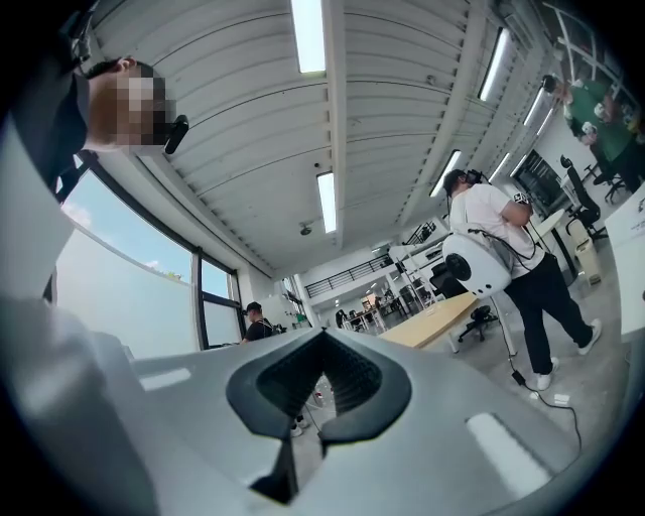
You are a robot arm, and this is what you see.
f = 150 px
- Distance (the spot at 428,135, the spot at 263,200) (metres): 2.74
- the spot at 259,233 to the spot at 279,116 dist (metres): 1.77
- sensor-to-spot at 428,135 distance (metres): 1.77
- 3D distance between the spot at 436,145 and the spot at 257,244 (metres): 3.63
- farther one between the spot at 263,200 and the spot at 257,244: spot at 257,244
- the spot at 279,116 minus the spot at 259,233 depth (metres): -1.30
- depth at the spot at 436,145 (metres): 1.89
